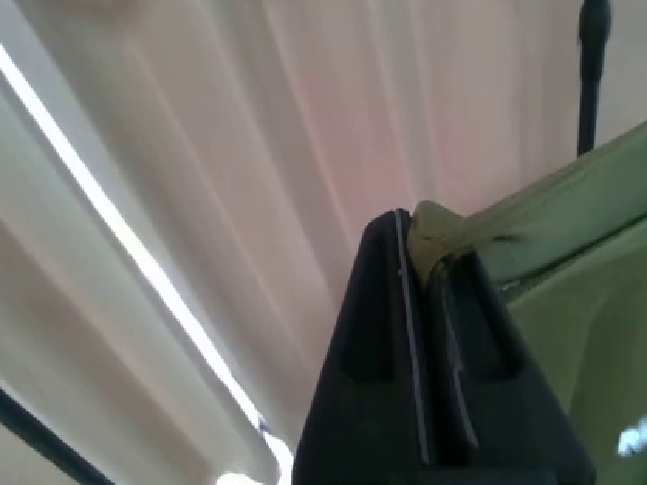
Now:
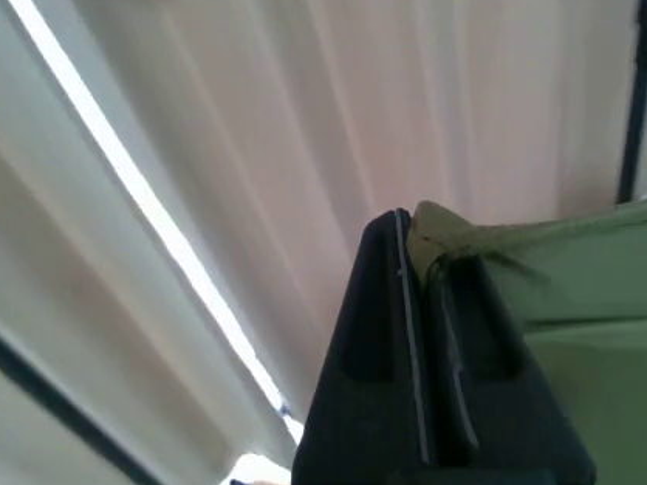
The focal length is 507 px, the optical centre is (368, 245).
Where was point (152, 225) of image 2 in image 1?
[123, 248]
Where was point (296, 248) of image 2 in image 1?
[268, 266]
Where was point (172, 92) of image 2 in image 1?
[140, 118]
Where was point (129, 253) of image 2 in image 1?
[101, 277]
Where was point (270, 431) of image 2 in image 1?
[250, 449]
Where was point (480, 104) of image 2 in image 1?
[442, 121]
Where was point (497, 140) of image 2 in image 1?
[460, 155]
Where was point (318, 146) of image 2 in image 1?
[285, 166]
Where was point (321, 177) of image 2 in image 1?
[289, 196]
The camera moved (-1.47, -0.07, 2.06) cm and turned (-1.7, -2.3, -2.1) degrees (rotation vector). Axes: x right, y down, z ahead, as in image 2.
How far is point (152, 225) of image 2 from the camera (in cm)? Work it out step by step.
In image 1: (123, 248)
Lens distortion: small
Corrected for the turn = (123, 248) rotated by (1.7, 2.3, 2.1) degrees = (148, 225)
Shift in x = 148 − 152 = -4 px, too small to triangulate
Depth ≈ 62.5 cm
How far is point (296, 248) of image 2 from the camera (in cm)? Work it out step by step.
In image 1: (268, 266)
Lens distortion: small
Corrected for the turn = (268, 266) rotated by (1.7, 2.3, 2.1) degrees = (289, 248)
Shift in x = 289 − 296 = -7 px, too small to triangulate
Depth ≈ 76.9 cm
